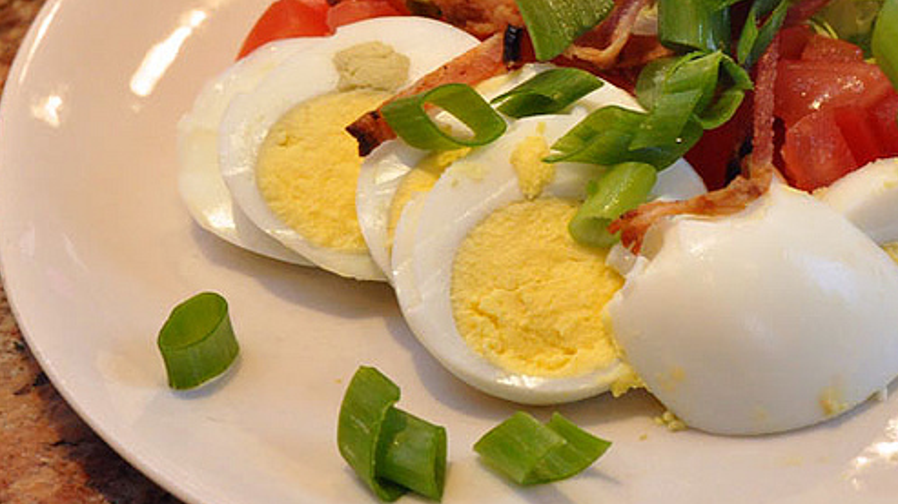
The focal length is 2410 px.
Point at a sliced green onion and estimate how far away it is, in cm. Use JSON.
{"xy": [538, 448], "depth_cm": 43.6}
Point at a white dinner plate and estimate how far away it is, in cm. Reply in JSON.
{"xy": [654, 483], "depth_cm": 43.9}
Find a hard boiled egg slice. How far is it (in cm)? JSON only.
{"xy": [764, 315], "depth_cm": 43.6}
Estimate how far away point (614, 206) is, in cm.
45.0
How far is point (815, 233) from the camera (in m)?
0.44
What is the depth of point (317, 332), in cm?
47.7
